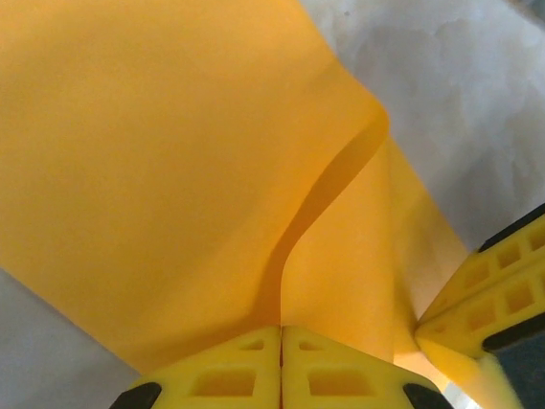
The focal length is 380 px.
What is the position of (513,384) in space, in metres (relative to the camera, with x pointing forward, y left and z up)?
(0.090, -0.059, -0.044)

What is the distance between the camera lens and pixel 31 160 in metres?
0.079

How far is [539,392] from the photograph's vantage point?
8.7 centimetres

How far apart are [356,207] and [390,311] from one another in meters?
0.036

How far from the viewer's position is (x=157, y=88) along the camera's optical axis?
0.090 m

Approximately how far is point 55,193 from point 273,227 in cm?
5.2

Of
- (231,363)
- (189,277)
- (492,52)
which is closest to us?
(231,363)

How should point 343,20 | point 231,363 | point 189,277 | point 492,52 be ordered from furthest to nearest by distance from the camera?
1. point 492,52
2. point 343,20
3. point 189,277
4. point 231,363

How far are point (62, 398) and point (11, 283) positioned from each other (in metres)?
0.028

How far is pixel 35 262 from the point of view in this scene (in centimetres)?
7.9

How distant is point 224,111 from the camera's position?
98 mm

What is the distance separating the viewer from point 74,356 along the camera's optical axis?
8.2 cm

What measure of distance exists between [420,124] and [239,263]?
8.1 centimetres

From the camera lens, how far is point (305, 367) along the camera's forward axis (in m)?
0.070

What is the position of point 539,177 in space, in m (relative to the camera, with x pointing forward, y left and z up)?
(0.164, -0.119, 0.012)

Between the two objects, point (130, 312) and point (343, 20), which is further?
point (343, 20)

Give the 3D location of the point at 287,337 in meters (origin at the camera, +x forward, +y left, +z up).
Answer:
(0.082, -0.003, -0.029)

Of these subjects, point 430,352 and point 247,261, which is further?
point 430,352

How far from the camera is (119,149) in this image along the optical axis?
0.086 meters

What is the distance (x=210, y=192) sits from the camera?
0.312ft

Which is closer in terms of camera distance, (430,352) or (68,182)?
(68,182)

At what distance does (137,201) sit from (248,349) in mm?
42
